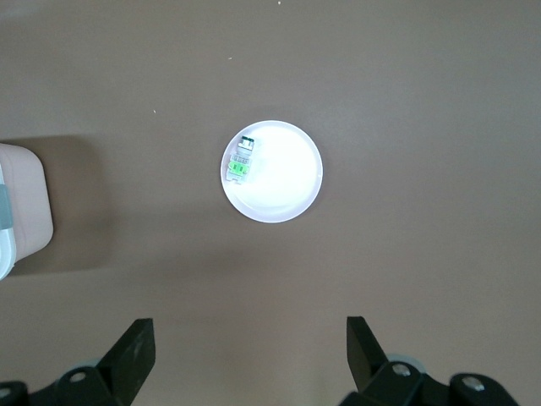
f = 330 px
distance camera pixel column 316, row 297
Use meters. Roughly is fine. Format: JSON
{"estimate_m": 0.64}

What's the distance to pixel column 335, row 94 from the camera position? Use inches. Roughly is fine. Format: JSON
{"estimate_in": 23}

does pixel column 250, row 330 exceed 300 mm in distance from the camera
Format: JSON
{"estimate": true}

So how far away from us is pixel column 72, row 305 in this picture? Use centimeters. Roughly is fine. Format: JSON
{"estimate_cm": 64}

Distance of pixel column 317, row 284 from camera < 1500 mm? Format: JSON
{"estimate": true}

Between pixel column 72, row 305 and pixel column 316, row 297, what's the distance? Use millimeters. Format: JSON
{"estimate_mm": 484}

